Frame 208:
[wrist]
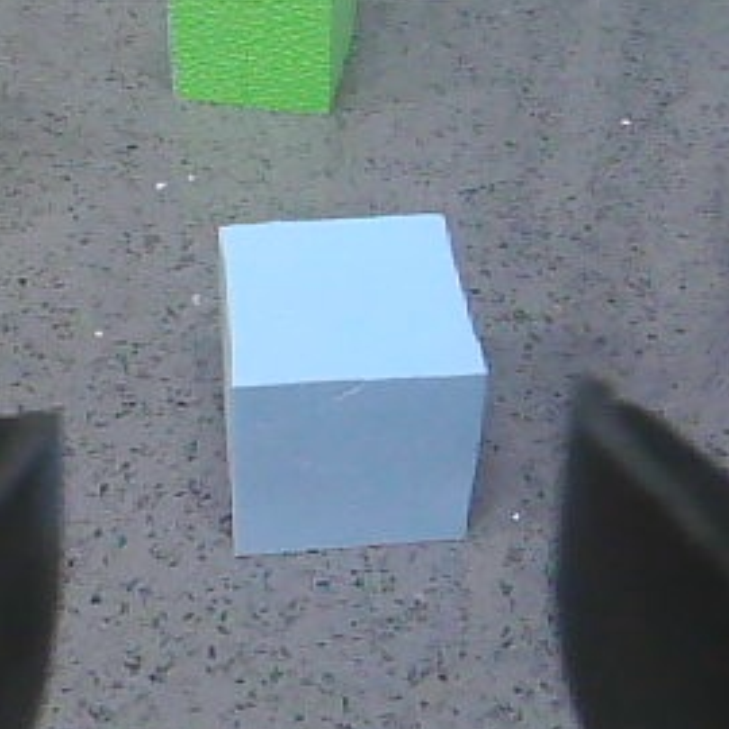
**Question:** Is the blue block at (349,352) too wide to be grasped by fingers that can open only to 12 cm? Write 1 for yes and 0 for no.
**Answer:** 0

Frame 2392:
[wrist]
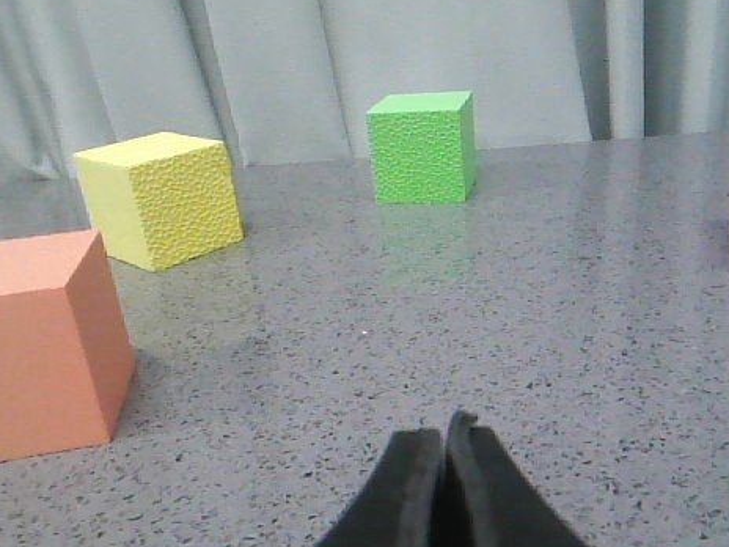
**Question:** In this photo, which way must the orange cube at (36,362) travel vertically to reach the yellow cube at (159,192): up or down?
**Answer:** up

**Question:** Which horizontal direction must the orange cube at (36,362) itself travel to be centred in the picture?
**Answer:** right

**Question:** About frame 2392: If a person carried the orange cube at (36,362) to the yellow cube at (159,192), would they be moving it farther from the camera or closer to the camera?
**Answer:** farther

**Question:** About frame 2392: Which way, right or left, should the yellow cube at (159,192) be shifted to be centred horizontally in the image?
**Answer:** right

